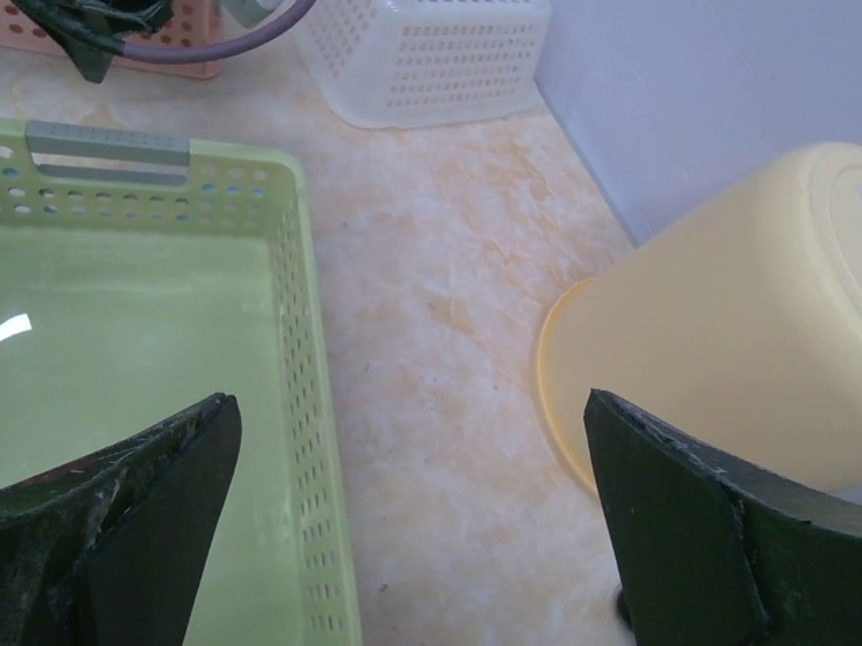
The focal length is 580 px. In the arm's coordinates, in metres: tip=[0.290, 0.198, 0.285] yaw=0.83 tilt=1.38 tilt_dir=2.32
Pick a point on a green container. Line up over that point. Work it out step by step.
Green container: at (88, 283)
Spot straight below the gripper: (249, 541)
Gap right in the picture ≈ -0.130 m
Gap up in the picture ≈ 0.159 m
Picture right, in the arm's axes = (cos(yaw), sin(yaw)) = (cos(0.83), sin(0.83)) = (0.675, 0.738)
Picture up, in the arm's axes = (-sin(yaw), cos(yaw)) = (-0.738, 0.675)
Move = gap right * picture right + gap up * picture up = -0.130 * (0.675, 0.738) + 0.159 * (-0.738, 0.675) = (-0.205, 0.011) m
Target = tip + move = (0.290, 0.198) + (-0.205, 0.011) = (0.085, 0.209) m
Distance to move = sqrt((-0.205)^2 + 0.011^2) = 0.205 m
Lined up before the move (within 0.02 m)? 0.205 >= 0.02, so no
